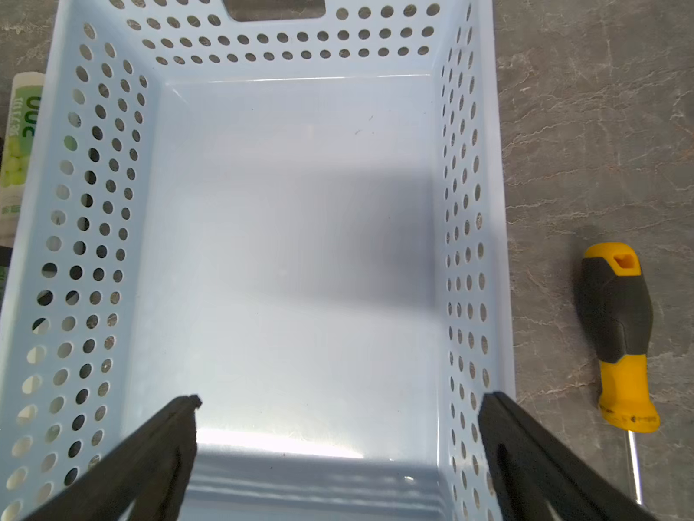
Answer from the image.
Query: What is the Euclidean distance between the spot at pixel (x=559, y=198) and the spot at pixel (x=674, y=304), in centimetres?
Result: Approximately 10.1 cm.
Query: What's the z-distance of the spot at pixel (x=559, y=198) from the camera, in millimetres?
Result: Approximately 225 mm.
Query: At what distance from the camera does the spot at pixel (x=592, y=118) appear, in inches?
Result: Approximately 9.2 in.
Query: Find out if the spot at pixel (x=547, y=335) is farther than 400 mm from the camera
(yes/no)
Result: No.
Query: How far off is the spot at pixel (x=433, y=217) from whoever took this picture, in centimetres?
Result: Approximately 22.4 cm.
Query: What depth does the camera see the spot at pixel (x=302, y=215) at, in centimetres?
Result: Approximately 22.8 cm.
